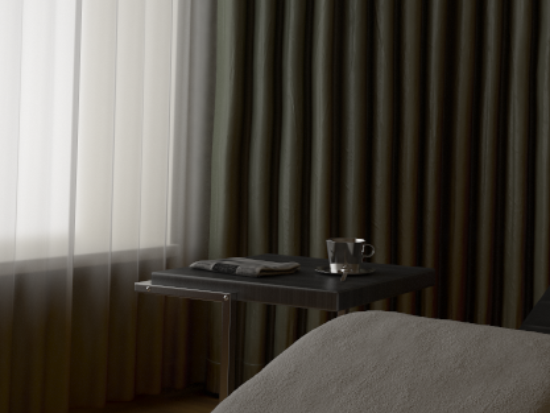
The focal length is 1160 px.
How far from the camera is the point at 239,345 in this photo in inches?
152

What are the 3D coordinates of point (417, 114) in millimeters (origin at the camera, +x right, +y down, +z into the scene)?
(463, -299, 3771)

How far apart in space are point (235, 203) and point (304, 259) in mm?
676

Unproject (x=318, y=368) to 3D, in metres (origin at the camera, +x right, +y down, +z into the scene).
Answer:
(0.08, 0.29, 2.12)

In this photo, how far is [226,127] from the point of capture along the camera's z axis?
3.74 m

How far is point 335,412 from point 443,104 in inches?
81.3

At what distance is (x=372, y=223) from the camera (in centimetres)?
378

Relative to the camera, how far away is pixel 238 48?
12.2ft

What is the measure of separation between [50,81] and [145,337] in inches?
34.4

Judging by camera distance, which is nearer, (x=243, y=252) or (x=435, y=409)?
(x=435, y=409)

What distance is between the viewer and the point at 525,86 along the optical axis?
382 cm

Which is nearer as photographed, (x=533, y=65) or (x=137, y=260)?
(x=137, y=260)

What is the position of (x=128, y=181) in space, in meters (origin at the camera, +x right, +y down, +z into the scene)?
(-0.44, -0.08, 3.58)

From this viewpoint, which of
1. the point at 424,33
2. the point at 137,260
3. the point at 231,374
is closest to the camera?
the point at 231,374

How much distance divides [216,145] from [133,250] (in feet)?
1.45

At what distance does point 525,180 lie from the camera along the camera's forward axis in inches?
151

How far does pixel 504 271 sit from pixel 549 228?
0.22 m

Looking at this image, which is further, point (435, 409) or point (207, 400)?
point (207, 400)

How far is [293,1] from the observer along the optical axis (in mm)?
3693

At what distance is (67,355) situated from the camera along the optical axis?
135 inches

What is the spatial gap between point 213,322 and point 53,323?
0.58 metres

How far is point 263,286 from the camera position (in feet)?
8.80

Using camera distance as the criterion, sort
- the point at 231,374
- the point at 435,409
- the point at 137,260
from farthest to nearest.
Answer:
the point at 137,260 > the point at 231,374 > the point at 435,409
